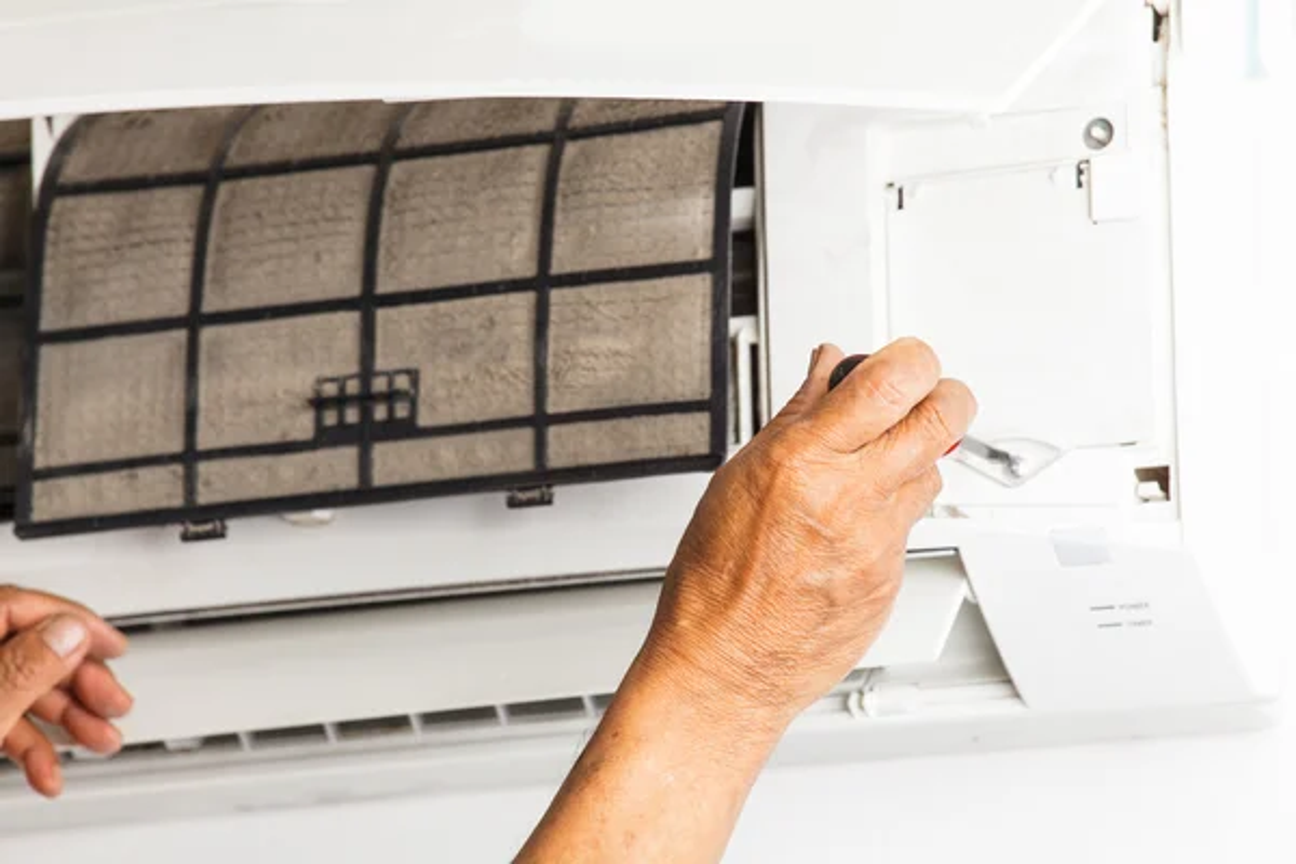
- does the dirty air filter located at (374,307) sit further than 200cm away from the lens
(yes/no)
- No.
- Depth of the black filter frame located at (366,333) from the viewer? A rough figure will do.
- Around 113cm.
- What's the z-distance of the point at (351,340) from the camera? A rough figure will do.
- Around 113cm.
